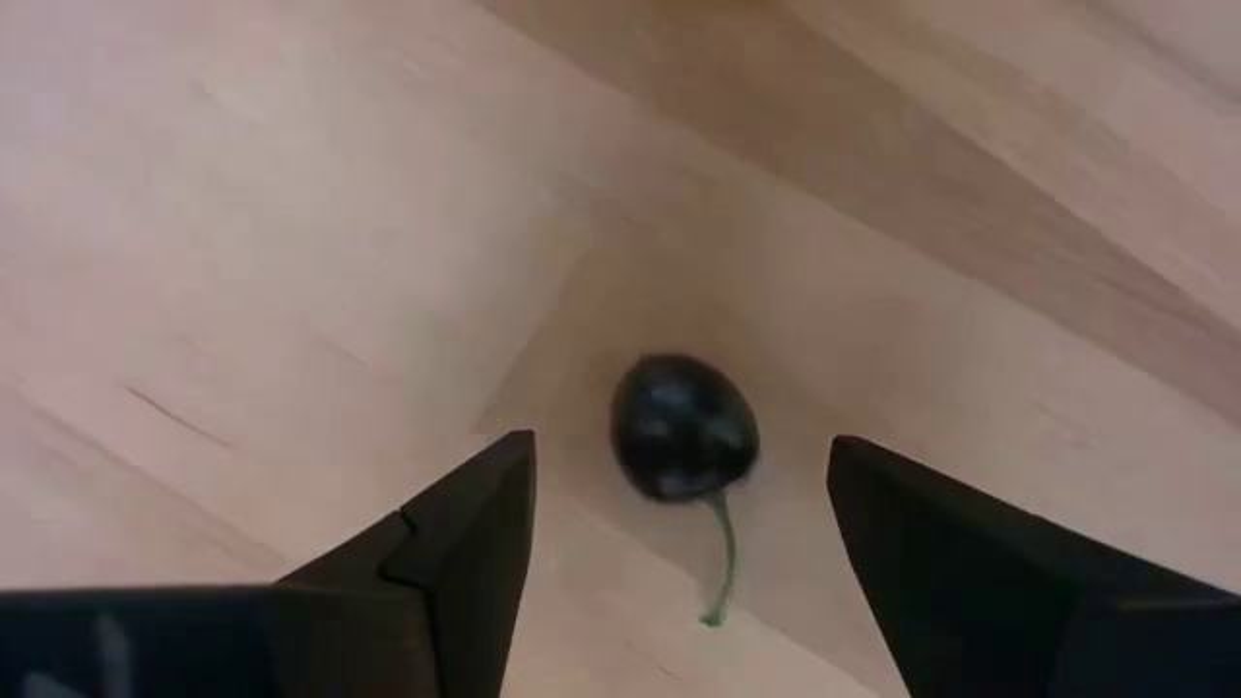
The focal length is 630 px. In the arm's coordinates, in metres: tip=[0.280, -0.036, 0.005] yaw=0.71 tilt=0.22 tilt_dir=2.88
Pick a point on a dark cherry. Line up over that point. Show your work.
Dark cherry: at (683, 431)
Where the gripper would land: (676, 450)
Error right in the image ~ 0.000 m
Error up in the image ~ 0.004 m
Image right, in the arm's axes = (cos(yaw), sin(yaw)) = (cos(0.71), sin(0.71)) = (0.758, 0.652)
Image up, in the arm's axes = (-sin(yaw), cos(yaw)) = (-0.652, 0.758)
Move = error right * image right + error up * image up = 0.000 * (0.758, 0.652) + 0.004 * (-0.652, 0.758) = (-0.003, 0.003) m
New position = tip + move = (0.280, -0.036) + (-0.003, 0.003) = (0.277, -0.033) m
Distance to move = sqrt((-0.003)**2 + 0.003**2) = 0.004 m
Already lined up (within 0.02 m)? 0.004 < 0.02, so yes
